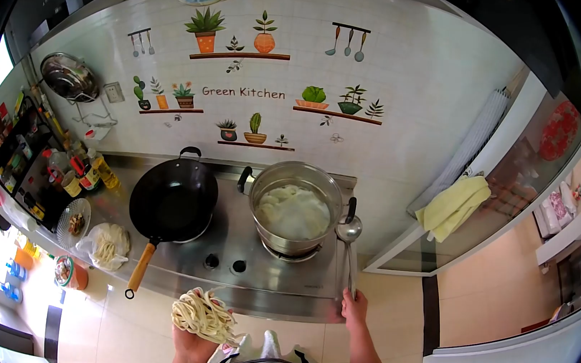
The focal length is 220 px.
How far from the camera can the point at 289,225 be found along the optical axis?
645 mm

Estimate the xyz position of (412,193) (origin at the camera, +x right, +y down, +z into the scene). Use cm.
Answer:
(55.2, 4.5, 89.4)

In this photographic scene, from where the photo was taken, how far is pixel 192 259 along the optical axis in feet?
2.142

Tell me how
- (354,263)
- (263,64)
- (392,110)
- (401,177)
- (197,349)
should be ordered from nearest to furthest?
1. (197,349)
2. (263,64)
3. (392,110)
4. (354,263)
5. (401,177)

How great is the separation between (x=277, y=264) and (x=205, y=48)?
29.59 inches

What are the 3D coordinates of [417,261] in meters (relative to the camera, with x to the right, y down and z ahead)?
(1.039, 0.625, 1.492)

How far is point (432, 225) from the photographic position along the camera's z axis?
2.335ft

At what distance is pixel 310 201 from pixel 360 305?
356 mm

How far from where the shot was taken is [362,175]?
0.843 meters

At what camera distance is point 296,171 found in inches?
27.20

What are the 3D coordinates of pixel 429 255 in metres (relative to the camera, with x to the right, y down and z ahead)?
(1.264, 0.643, 1.625)

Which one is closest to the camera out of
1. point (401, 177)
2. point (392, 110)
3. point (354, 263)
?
point (392, 110)

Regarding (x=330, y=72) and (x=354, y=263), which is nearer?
(x=330, y=72)

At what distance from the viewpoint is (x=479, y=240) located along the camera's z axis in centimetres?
110.1

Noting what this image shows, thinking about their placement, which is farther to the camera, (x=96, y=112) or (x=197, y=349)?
(x=96, y=112)

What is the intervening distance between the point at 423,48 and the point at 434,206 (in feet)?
1.785

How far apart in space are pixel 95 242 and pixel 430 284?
2.092 m

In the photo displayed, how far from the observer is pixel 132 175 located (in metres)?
1.127

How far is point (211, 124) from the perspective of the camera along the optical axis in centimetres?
70.0

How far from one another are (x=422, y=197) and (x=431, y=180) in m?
0.112

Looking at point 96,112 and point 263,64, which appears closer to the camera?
point 263,64

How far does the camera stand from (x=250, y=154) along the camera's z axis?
0.815m

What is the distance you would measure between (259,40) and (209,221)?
0.572 m
